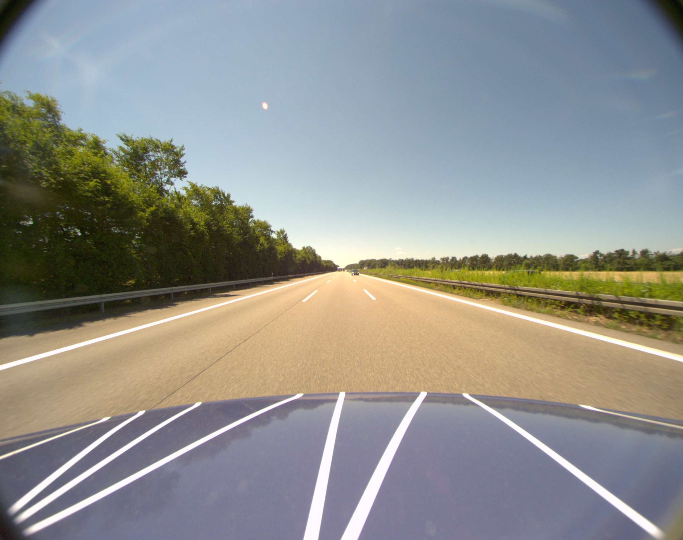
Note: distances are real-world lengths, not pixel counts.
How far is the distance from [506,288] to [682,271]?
481cm

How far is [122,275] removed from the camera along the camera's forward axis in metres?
12.8

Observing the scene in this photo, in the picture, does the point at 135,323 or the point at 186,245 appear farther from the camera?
the point at 186,245

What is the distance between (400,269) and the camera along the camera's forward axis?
108ft

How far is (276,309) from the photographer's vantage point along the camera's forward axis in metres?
10.4

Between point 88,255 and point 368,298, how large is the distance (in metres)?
13.3

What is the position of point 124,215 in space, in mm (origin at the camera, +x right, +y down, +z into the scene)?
(-11218, -2962, 12344)

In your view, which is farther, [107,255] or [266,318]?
[107,255]

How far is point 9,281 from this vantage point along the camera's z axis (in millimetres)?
8436

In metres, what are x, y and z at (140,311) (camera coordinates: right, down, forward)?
(-9.08, 1.75, 10.77)

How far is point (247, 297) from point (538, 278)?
15229 mm

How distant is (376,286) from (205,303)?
537 inches

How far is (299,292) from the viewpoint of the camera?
1825cm

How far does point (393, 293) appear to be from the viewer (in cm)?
1546

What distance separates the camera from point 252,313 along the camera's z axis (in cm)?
960

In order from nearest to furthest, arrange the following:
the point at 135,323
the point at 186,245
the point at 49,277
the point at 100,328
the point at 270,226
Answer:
the point at 100,328 < the point at 135,323 < the point at 49,277 < the point at 186,245 < the point at 270,226

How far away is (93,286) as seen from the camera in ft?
36.9

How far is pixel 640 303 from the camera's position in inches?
217

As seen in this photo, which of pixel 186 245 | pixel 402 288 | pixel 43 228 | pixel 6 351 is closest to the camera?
pixel 6 351

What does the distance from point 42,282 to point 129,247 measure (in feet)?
23.5

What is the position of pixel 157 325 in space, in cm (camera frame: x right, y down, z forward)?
(-606, 172, 783)

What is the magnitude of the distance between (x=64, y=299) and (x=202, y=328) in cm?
815

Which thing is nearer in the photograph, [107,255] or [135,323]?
[135,323]
